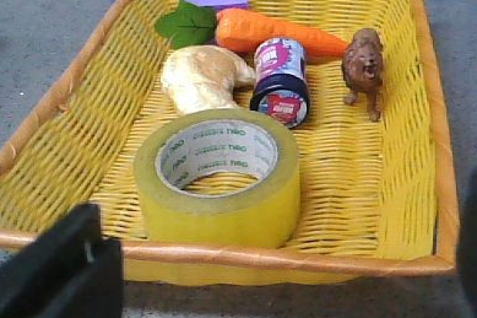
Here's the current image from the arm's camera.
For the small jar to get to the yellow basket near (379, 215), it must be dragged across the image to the right.
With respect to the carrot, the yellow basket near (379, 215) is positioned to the right in the frame.
